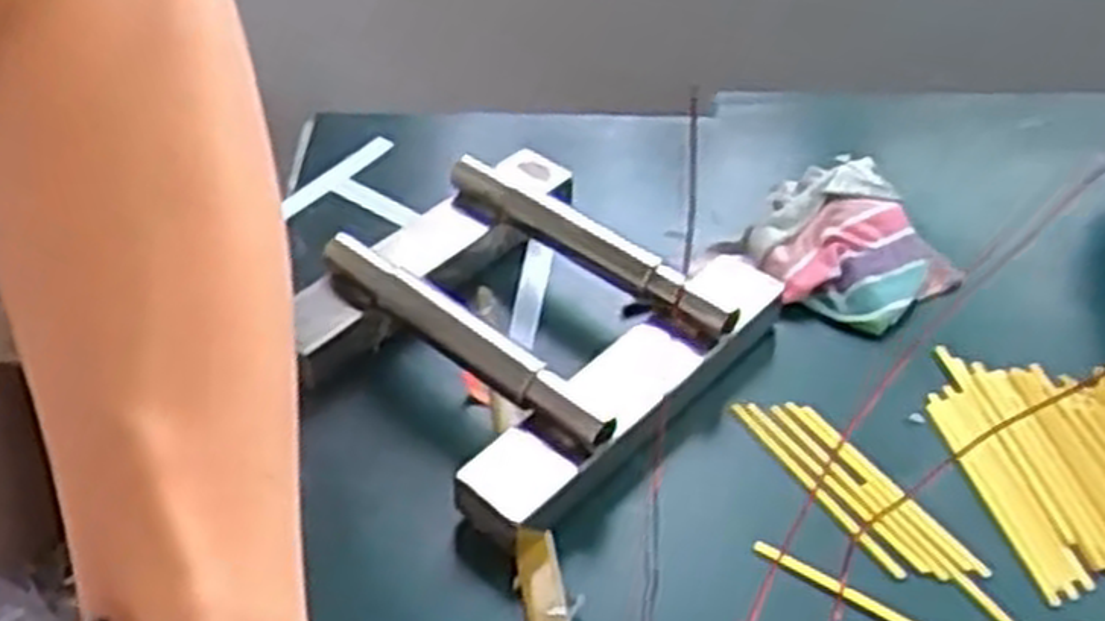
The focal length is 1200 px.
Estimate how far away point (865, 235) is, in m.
0.620
